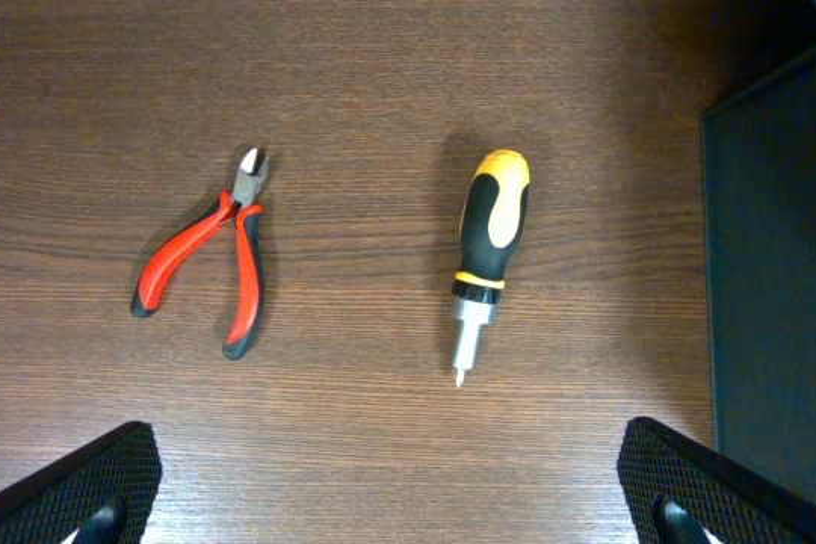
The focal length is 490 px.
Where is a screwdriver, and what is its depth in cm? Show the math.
Pixel: (493, 213)
Opposite edges: (455, 371), (510, 150)
Apparent span = sqrt((510 - 455)**2 + (371 - 150)**2) = 228 px
Physical span ~ 11.3 cm
Distance = focal length * physical span / apparent span = 490 * 11.3 / 228 = 24.3 cm
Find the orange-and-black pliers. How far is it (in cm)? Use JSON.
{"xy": [234, 206], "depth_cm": 25.9}
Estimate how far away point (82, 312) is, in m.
0.271
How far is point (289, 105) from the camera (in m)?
0.266
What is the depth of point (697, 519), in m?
0.074
